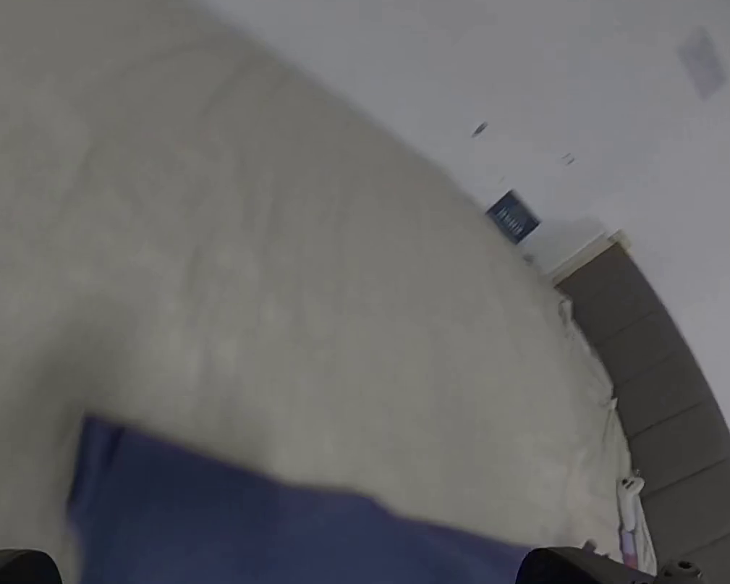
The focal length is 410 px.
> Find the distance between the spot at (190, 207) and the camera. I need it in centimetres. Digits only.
30.2
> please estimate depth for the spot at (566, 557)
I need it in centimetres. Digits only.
6.7
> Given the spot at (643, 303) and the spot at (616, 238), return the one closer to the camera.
spot at (643, 303)
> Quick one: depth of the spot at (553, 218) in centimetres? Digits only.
131.5
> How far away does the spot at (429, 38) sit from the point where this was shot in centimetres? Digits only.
96.0
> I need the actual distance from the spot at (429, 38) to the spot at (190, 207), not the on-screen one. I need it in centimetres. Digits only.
94.5
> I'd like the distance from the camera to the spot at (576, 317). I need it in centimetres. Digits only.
120.9
